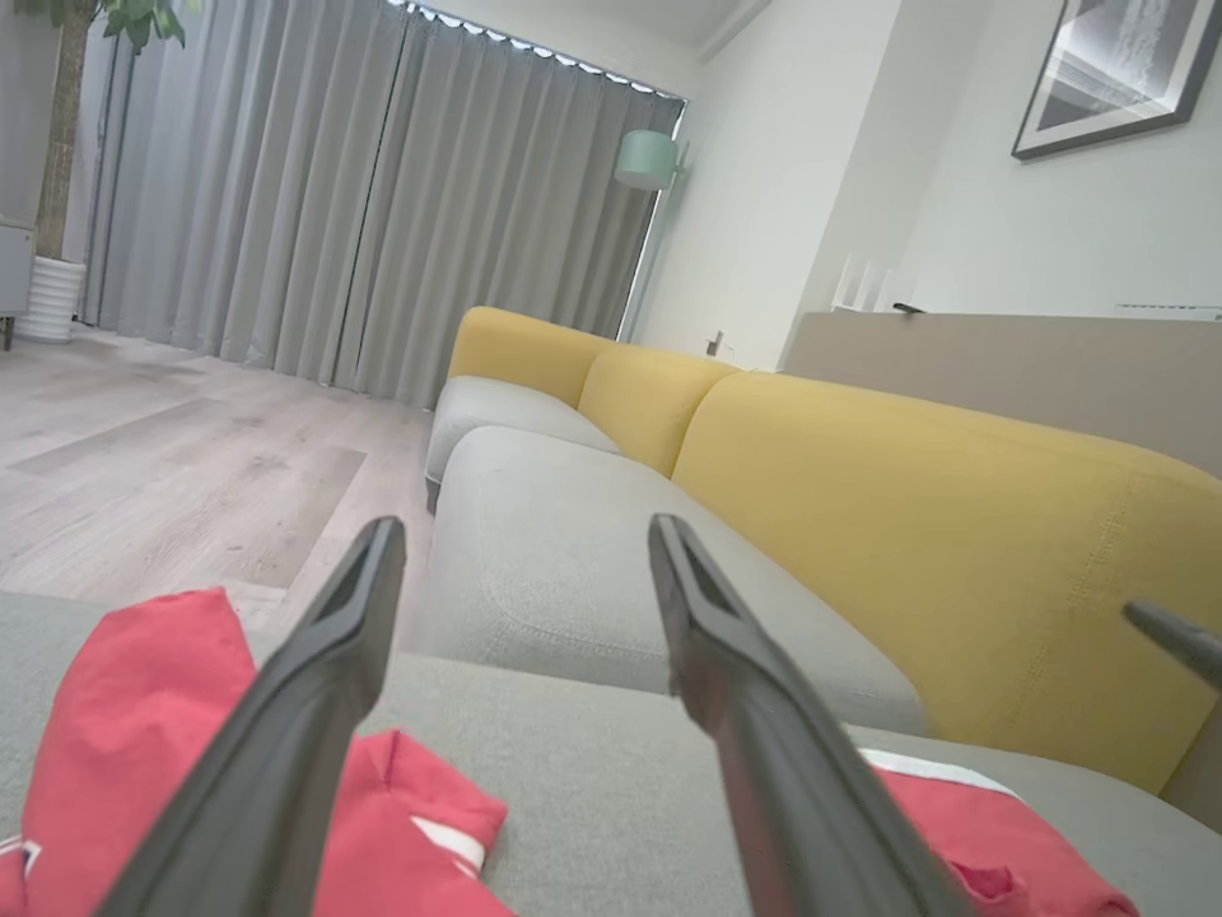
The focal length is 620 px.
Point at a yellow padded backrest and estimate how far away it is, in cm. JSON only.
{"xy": [976, 526], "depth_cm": 77.0}
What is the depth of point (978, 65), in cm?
171.4
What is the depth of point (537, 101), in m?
3.321
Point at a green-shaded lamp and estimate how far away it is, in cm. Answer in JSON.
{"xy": [649, 154], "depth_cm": 294.2}
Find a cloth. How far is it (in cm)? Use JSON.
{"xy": [162, 670], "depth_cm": 22.3}
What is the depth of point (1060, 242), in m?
1.356
